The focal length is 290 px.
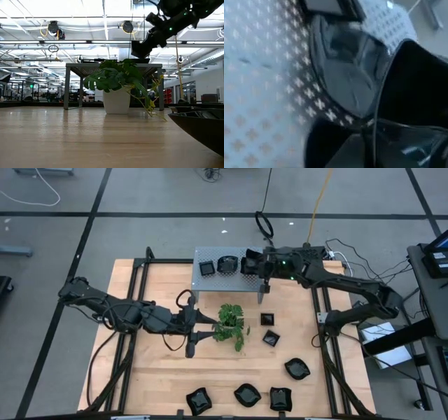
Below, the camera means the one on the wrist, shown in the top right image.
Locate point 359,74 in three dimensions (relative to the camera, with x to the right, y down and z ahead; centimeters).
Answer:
(1.8, -0.7, 22.5)

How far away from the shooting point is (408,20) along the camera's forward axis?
35.6 centimetres

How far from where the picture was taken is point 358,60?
0.232 m

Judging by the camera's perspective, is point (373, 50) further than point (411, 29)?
No

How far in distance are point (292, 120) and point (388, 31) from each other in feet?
0.581

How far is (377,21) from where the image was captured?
323 mm

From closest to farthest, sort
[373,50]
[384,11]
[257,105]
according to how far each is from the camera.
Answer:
[257,105] → [373,50] → [384,11]

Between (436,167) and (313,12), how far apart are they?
164 millimetres

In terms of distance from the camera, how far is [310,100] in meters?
0.206

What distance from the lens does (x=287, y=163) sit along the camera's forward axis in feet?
0.551

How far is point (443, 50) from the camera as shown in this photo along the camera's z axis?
2511 millimetres

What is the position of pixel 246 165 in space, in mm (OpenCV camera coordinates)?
(-49, 45, 156)

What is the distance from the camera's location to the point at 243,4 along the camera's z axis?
0.231 meters

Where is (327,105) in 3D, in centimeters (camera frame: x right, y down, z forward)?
(-0.7, 1.6, 21.2)

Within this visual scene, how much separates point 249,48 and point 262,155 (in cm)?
8.2

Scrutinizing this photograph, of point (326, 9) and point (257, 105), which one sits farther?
point (326, 9)

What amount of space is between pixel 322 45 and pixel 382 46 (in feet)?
0.205

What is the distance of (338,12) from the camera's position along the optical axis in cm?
25.9

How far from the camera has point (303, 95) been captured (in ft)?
0.673

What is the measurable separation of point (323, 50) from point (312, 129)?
0.063 m

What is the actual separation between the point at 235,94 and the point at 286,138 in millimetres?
42

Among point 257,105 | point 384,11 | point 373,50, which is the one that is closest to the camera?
point 257,105
